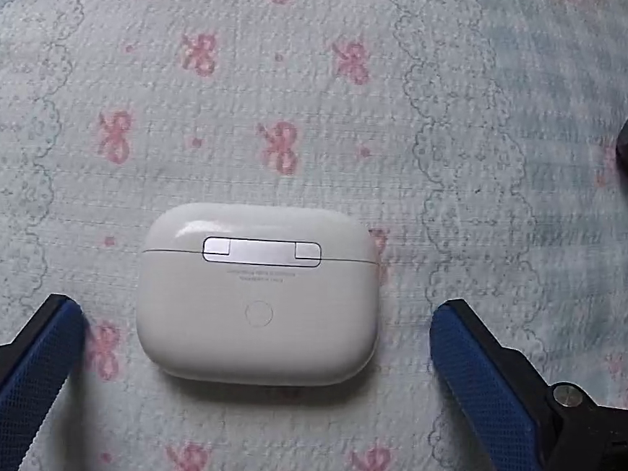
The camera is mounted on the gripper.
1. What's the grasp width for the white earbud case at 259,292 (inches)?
2.2 in
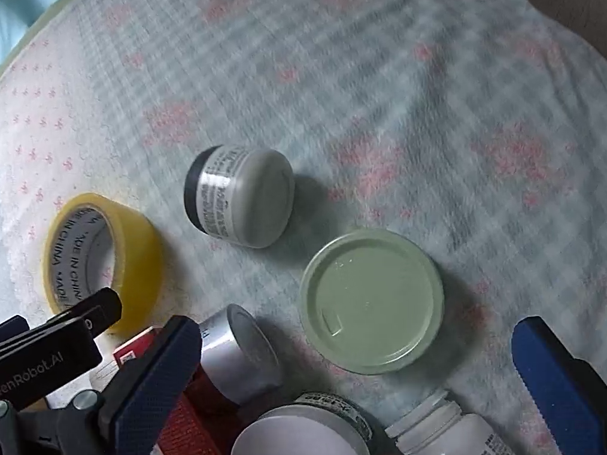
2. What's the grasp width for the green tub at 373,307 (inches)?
2.7 in
